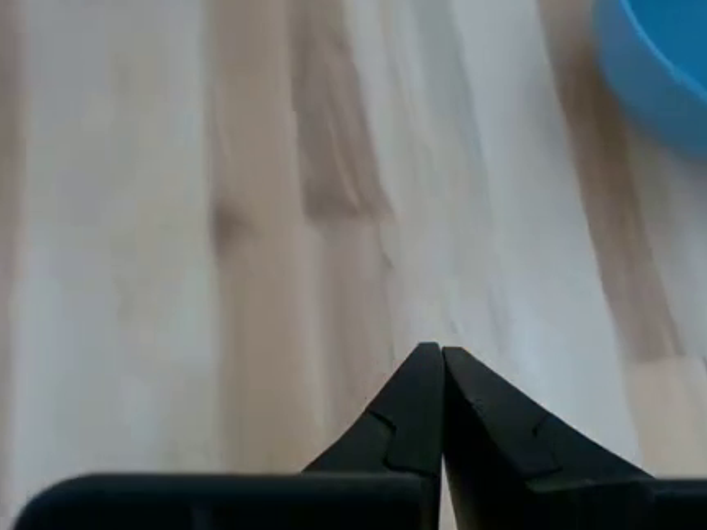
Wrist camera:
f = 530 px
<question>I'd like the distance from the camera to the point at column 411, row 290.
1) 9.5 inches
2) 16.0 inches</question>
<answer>1)</answer>
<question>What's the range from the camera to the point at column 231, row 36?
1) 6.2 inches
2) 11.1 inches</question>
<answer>2)</answer>
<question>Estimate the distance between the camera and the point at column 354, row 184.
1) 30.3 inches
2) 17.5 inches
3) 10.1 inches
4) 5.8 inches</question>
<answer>3)</answer>
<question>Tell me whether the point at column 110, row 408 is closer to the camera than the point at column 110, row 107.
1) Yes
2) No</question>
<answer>1)</answer>
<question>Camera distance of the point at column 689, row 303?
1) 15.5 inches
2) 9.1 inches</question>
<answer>2)</answer>
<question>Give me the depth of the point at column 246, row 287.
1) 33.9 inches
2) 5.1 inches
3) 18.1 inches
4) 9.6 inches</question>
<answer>4)</answer>
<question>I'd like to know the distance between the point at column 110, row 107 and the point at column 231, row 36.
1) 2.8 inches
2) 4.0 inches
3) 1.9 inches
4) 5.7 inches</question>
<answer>1)</answer>
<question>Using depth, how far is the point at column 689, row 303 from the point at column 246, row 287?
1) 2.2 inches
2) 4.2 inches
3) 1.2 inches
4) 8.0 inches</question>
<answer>4)</answer>
